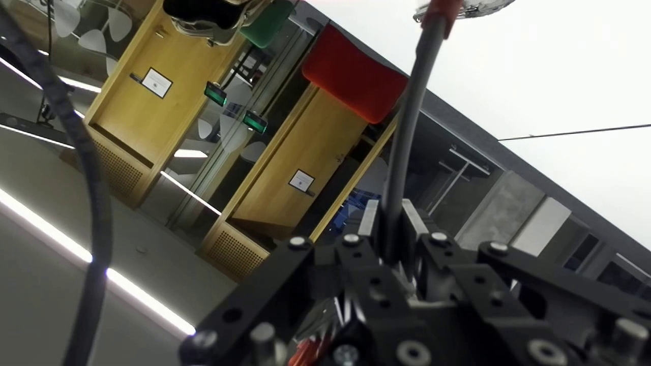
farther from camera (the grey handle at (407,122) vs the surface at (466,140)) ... The surface at (466,140).
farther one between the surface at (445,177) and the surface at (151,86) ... The surface at (445,177).
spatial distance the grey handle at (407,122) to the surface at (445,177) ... 5.32 metres.
